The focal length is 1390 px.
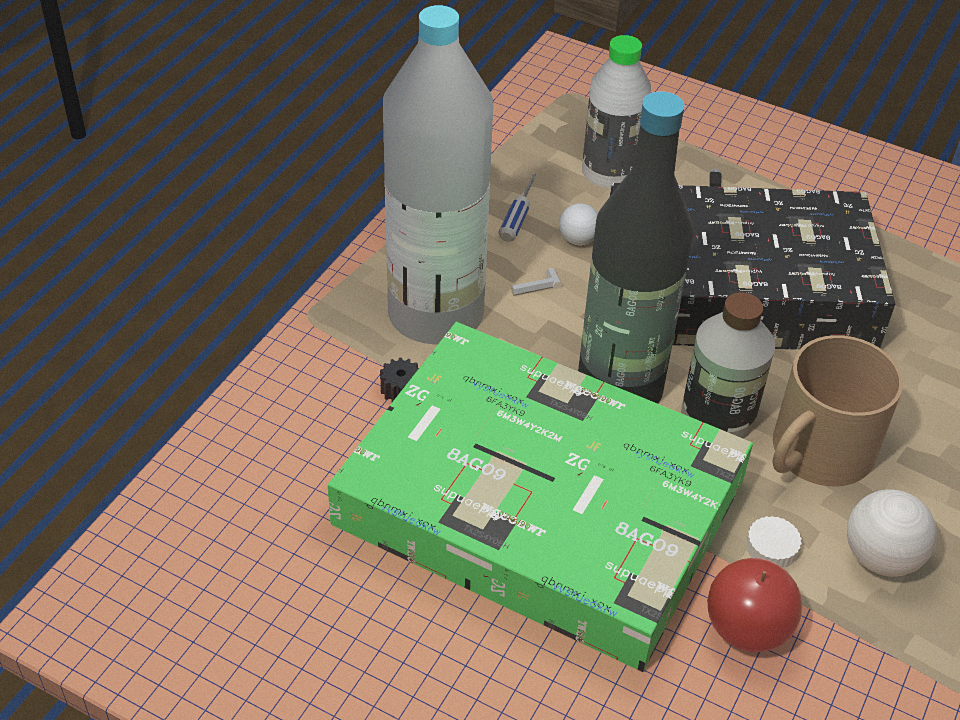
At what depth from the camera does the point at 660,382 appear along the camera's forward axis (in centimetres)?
118.0

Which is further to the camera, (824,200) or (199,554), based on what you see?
(824,200)

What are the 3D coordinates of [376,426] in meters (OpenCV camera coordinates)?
(-0.082, 0.053, 1.108)

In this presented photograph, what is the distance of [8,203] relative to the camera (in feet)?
8.245

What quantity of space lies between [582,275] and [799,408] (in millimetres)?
282

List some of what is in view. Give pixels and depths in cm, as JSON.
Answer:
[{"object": "cap", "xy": [774, 540], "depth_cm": 109.2}]

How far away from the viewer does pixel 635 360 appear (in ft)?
3.737

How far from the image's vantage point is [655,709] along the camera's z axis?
1.003 m

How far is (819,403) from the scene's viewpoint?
1090mm

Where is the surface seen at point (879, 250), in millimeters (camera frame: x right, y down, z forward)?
(360, -99, 1254)

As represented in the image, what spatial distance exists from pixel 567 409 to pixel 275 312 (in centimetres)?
129.2

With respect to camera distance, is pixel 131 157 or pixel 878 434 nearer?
pixel 878 434

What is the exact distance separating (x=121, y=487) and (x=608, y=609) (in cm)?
125.4

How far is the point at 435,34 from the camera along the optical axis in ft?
3.419

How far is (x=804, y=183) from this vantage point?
1415mm

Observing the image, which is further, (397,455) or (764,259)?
(764,259)

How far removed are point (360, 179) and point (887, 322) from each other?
4.964 ft

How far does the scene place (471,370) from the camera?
1153 mm
